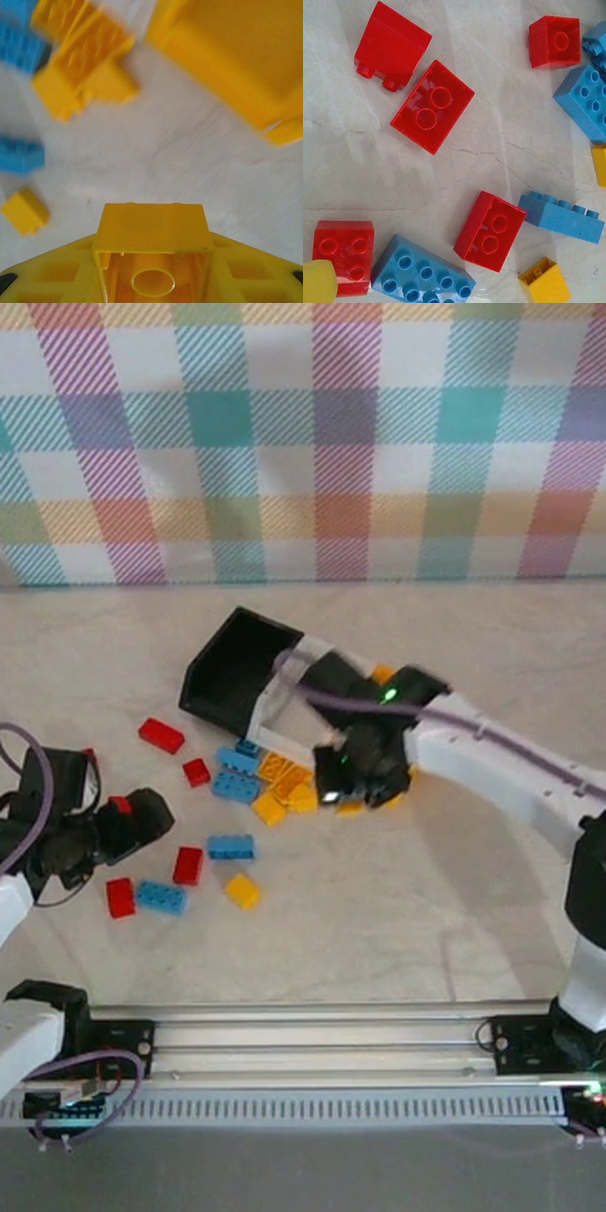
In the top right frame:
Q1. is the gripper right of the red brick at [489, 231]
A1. No.

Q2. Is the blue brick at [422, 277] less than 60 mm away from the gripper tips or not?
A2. No.

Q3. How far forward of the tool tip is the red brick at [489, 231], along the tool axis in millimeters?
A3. 86

